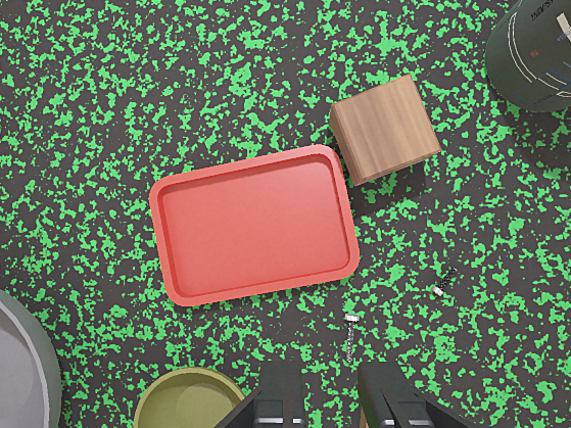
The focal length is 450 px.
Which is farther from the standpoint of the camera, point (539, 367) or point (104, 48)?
point (104, 48)

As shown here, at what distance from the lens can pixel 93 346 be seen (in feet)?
1.07

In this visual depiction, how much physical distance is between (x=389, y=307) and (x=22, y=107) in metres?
0.31

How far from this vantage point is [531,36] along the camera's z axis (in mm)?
243

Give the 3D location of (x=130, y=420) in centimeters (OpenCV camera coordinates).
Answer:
(-11.2, 14.8, 32.5)

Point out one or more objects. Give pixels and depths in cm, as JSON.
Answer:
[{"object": "block", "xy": [383, 130], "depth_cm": 26.5}, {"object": "tray", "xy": [254, 226], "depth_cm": 31.6}, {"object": "bowl", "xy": [181, 414], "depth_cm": 31.8}, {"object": "can", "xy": [569, 27], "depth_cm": 21.3}, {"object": "bolt", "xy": [350, 333], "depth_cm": 30.8}]

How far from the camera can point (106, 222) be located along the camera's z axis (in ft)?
1.07

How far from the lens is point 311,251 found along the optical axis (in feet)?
1.03

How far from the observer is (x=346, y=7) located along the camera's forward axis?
0.32 meters

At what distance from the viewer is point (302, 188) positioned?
0.31 m

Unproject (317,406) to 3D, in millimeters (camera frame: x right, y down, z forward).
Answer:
(22, 132, 316)

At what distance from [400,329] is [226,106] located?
19.7cm

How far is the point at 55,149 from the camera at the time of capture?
0.33 meters

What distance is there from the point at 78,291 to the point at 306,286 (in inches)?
6.62

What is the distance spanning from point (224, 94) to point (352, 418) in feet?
0.80

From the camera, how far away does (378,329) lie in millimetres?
314
